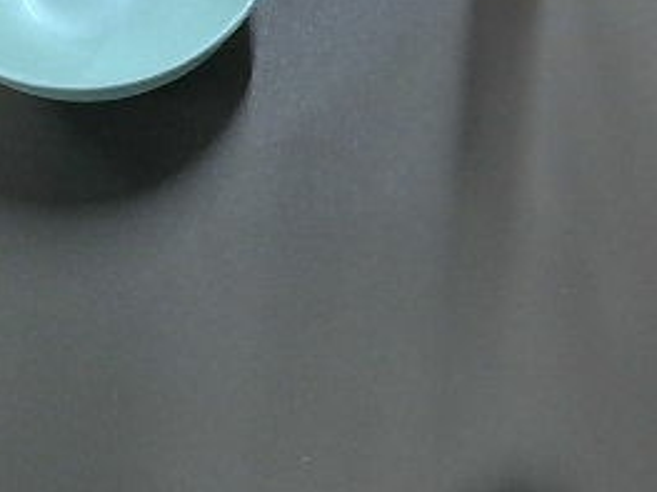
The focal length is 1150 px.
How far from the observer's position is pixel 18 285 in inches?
15.51

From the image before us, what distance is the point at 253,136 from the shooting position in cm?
41.8

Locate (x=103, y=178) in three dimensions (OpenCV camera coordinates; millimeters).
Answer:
(-80, -24, 407)

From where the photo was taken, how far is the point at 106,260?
0.401m

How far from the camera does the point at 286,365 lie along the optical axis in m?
0.401

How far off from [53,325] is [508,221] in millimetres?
166

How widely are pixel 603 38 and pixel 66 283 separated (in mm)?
218

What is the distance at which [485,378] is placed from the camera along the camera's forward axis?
41.0cm

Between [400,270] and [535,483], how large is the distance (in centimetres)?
8.6

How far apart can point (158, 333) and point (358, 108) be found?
0.110 m

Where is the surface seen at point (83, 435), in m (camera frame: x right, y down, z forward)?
(-0.083, 0.065, 0.386)

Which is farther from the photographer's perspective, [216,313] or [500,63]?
[500,63]

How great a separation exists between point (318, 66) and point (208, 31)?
0.057 metres

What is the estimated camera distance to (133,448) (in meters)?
0.388

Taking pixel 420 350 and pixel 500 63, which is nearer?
pixel 420 350

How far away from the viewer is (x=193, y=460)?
0.389 meters

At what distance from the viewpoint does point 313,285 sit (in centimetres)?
40.9

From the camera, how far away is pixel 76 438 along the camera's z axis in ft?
1.264

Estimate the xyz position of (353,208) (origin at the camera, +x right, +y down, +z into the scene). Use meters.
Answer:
(0.009, -0.013, 0.417)

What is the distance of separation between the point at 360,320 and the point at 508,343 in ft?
0.172
